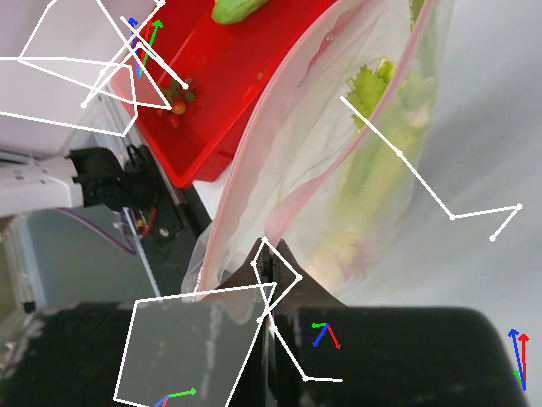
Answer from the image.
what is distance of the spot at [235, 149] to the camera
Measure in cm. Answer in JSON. {"result_cm": 51.5}
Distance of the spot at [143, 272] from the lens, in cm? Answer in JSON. {"result_cm": 59.5}
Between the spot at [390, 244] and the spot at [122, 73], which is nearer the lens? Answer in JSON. {"result": "spot at [390, 244]"}
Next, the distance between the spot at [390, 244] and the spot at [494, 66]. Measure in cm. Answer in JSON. {"result_cm": 22.8}
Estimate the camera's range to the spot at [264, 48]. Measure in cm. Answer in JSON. {"result_cm": 52.3}
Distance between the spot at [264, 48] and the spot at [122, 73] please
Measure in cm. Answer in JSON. {"result_cm": 26.5}
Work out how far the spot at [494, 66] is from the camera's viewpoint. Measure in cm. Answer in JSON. {"result_cm": 35.8}
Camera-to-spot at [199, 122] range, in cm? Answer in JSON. {"result_cm": 57.3}
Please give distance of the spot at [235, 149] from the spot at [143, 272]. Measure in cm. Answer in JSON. {"result_cm": 28.4}
